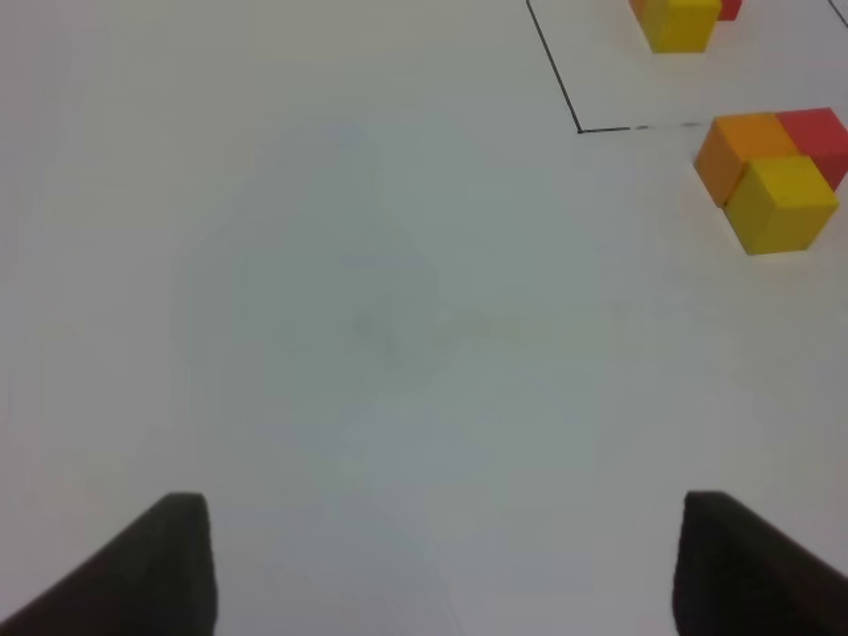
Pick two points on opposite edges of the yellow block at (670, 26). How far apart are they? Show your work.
Physical span ≈ 5.0 cm
Endpoints: (643, 26), (713, 26)
Span in pixels = 713 − 643 = 70 px
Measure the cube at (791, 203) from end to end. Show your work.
Physical span ≈ 6.2 cm
Endpoints: (725, 209), (836, 199)
Span in pixels = √((836 − 725)² + (209 − 199)²) = 111 px
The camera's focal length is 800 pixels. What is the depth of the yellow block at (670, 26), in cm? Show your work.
Depth = focal length × physical span ÷ span in pixels = 800 × 5.0 ÷ 70 = 57.1 cm
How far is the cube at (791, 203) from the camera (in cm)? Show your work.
Depth = focal length × physical span ÷ span in pixels = 800 × 6.2 ÷ 111 = 44.7 cm
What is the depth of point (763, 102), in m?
0.57
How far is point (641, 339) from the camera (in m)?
0.44
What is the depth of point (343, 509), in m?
0.38
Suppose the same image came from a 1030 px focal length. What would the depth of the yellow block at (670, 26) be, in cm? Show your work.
Depth = focal length × physical span ÷ span in pixels = 1030 × 5.0 ÷ 70 = 73.6 cm
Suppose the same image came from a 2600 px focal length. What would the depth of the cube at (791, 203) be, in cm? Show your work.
Depth = focal length × physical span ÷ span in pixels = 2600 × 6.2 ÷ 111 = 145.2 cm
